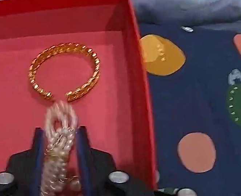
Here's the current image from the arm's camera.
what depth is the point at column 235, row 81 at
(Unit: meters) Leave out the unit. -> 0.188
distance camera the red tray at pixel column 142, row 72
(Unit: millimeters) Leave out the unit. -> 129
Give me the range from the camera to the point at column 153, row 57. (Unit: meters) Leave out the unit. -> 0.195
